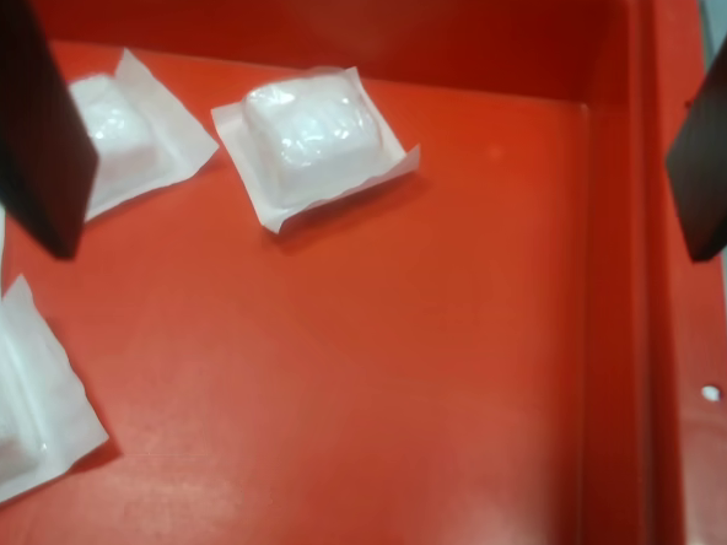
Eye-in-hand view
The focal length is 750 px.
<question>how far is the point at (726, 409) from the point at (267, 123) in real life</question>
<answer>0.201 m</answer>
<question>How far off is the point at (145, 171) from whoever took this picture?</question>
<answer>0.317 m</answer>
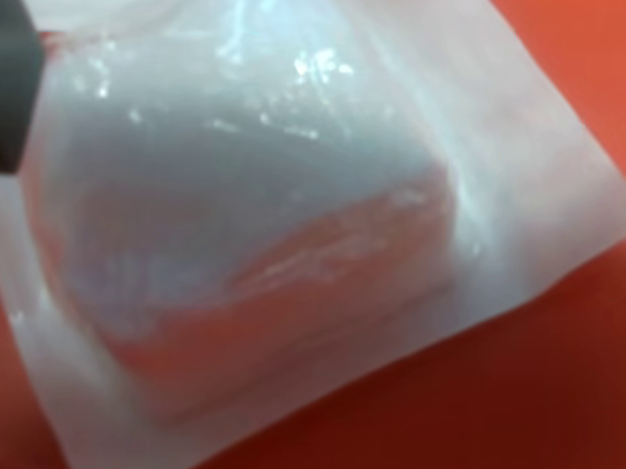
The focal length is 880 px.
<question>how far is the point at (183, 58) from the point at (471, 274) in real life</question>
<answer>0.051 m</answer>
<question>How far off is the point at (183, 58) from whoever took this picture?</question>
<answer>0.114 m</answer>
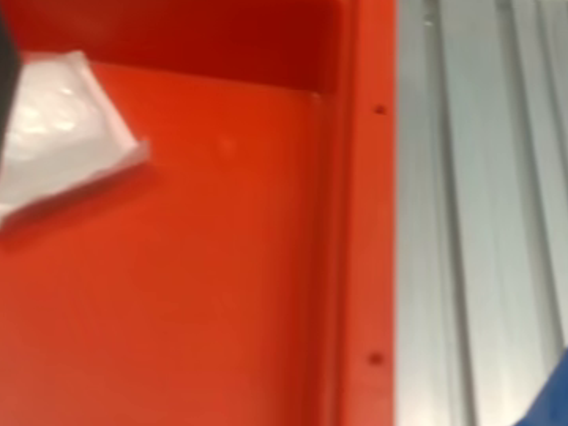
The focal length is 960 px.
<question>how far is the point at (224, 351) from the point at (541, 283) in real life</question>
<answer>0.139 m</answer>
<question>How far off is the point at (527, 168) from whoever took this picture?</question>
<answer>0.443 m</answer>
